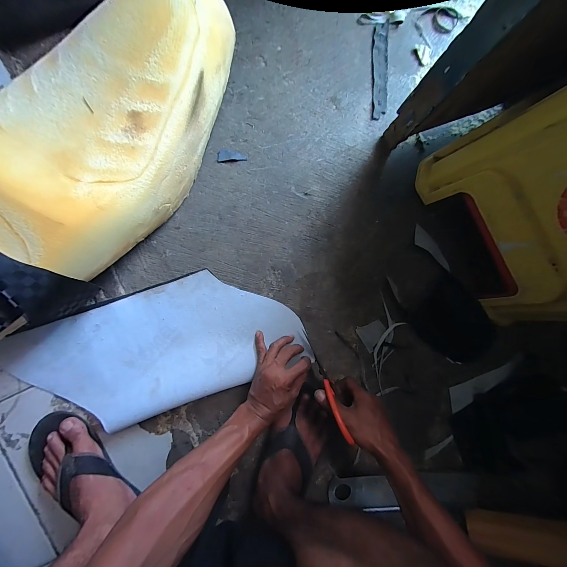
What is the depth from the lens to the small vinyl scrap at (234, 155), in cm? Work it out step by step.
Edges: (217, 157), (247, 157)
Real size parallel to the image plane ≈ 5.9 cm
Apparent size = 247 − 217 = 30 px
Focal length ≈ 260 px
Distance = focal length × real size ÷ apparent size = 260 × 5.9 ÷ 30 = 51.1 cm
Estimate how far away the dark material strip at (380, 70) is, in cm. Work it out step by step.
Edges: (380, 23), (378, 119)
Real size parallel to the image plane ≈ 19.7 cm
Apparent size = √((380 − 378)² + (119 − 23)²) = 96 px
Distance = focal length × real size ÷ apparent size = 260 × 19.7 ÷ 96 = 53.4 cm
